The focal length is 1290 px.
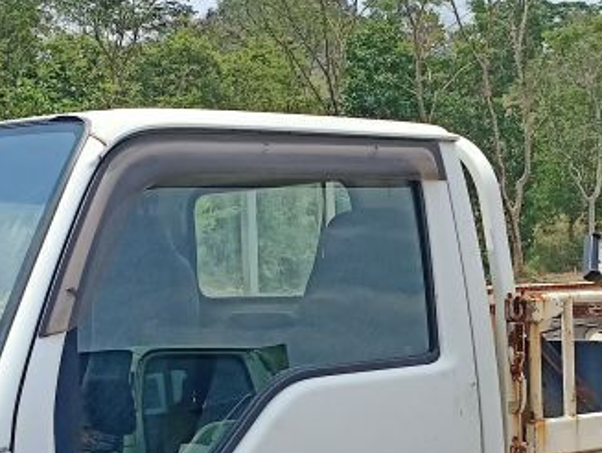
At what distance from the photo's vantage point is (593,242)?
16.4 ft

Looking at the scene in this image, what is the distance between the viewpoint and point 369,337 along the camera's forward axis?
3193 millimetres

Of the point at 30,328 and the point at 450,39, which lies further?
the point at 450,39

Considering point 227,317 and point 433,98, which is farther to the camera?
point 433,98

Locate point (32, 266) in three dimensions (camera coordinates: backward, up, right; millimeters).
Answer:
(-2714, -83, -549)

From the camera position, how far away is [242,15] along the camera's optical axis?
112 feet

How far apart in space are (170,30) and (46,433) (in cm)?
2873

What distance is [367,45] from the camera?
24.3 meters

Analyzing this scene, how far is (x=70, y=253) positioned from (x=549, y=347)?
195 cm

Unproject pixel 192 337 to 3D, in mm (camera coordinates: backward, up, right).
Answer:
(-3050, -262, -253)

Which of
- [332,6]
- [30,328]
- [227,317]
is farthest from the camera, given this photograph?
[332,6]

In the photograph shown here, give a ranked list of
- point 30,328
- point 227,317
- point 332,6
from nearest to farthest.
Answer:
point 30,328 < point 227,317 < point 332,6

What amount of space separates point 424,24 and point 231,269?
2085 centimetres

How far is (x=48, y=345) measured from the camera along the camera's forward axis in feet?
8.68

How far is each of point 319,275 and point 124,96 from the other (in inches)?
914

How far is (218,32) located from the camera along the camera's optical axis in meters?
36.1

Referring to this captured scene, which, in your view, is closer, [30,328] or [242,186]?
[30,328]

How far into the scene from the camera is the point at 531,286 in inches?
185

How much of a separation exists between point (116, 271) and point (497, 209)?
1.18 metres

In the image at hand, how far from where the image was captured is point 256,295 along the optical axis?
325cm

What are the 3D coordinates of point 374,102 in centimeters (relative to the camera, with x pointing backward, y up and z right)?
(-2456, 235, 141)

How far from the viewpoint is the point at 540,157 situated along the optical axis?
2708cm

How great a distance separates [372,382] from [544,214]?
86.4 feet
